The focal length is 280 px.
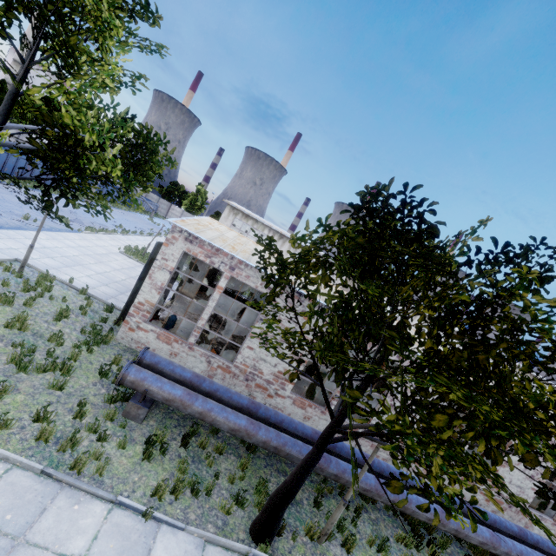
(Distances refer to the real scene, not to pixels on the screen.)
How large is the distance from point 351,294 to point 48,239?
18.9 metres

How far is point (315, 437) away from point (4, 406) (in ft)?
27.1

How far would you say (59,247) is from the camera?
1627 centimetres

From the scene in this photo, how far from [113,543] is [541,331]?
7634 millimetres

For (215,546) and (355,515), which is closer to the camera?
(215,546)

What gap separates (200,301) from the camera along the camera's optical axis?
2008cm

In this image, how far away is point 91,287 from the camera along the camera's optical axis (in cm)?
1358

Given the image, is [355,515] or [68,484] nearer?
[68,484]

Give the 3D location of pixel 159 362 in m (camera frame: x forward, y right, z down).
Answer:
(8.52, -3.64, 2.60)

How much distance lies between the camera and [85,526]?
498 cm

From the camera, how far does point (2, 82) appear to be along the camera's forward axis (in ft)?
98.1

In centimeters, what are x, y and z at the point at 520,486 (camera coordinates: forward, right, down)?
(1260, 1101, 943)

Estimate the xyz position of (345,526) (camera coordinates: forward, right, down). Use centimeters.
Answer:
(760, 184, 680)

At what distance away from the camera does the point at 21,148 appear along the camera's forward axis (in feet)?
20.5

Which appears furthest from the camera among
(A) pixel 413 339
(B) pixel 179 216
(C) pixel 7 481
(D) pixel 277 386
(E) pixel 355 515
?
(B) pixel 179 216

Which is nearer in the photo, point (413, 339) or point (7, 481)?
point (413, 339)

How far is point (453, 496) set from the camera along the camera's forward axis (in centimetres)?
408

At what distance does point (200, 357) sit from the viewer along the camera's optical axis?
10.9 metres

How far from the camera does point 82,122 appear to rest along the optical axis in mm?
6812

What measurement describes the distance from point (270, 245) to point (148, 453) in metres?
5.83

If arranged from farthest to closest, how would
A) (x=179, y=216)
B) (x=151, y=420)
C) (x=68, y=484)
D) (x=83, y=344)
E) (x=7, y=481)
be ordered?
1. (x=179, y=216)
2. (x=83, y=344)
3. (x=151, y=420)
4. (x=68, y=484)
5. (x=7, y=481)

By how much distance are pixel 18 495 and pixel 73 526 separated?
111cm

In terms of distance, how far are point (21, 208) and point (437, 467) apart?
85.5 feet
